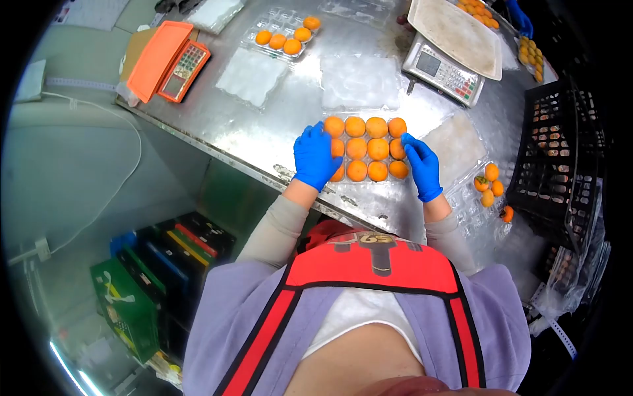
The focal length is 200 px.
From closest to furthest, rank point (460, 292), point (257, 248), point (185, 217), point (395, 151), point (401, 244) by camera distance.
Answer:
point (460, 292) < point (401, 244) < point (257, 248) < point (395, 151) < point (185, 217)

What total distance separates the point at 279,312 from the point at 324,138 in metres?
0.343

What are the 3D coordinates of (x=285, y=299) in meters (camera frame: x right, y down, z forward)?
(-0.025, 0.116, 0.203)

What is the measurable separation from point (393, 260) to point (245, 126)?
1.601 feet

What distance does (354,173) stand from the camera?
467mm

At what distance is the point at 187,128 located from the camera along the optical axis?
559 mm

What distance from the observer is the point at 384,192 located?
1.649 ft

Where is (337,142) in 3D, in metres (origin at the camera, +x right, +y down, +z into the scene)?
(0.068, -0.121, 0.461)

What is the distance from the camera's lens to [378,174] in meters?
0.467

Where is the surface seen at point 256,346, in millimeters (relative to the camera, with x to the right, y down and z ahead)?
(-51, 149, 155)

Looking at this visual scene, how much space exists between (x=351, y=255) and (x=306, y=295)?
80 mm

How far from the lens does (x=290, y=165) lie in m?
0.518

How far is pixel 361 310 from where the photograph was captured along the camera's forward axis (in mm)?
189

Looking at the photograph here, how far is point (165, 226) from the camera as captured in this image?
43.16 inches

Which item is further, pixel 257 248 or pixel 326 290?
pixel 257 248

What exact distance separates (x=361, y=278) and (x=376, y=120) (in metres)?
0.367

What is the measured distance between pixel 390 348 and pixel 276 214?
0.289 metres

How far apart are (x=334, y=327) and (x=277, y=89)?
21.16 inches

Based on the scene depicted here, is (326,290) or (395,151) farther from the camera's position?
(395,151)

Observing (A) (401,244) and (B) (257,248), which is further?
(B) (257,248)

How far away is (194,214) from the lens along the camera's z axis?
1395mm

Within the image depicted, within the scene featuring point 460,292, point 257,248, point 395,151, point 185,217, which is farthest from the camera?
point 185,217

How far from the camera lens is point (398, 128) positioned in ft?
1.415
